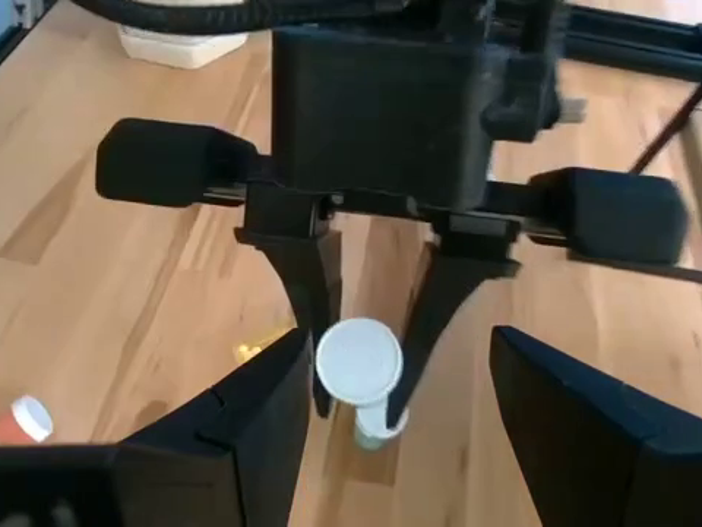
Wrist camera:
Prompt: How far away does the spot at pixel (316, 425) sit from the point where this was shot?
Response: 293 mm

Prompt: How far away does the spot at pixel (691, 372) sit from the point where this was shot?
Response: 325 mm

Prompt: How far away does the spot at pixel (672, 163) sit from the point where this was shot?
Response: 426 mm

